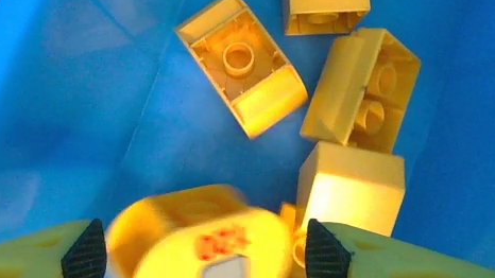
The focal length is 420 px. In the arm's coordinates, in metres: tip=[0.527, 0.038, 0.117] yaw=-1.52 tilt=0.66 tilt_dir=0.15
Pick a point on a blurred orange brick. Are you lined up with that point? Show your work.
Blurred orange brick: pixel (180, 252)
Going straight down, the gripper lands at: (216, 217)
Offset right in the image ≈ -0.013 m
Offset up in the image ≈ -0.010 m
Image right, in the arm's axes = (cos(yaw), sin(yaw)) = (cos(-1.52), sin(-1.52)) = (0.051, -0.999)
Image up, in the arm's axes = (-sin(yaw), cos(yaw)) = (0.999, 0.051)
Move = offset right · image right + offset up · image up = -0.013 · (0.051, -0.999) + (-0.010) · (0.999, 0.051) = (-0.011, 0.012) m
New position = tip + move = (0.527, 0.038) + (-0.011, 0.012) = (0.516, 0.050) m
Distance to move = √((-0.011)² + 0.012²) = 0.016 m
Lined up (within 0.02 m)? 0.016 < 0.02, so yes
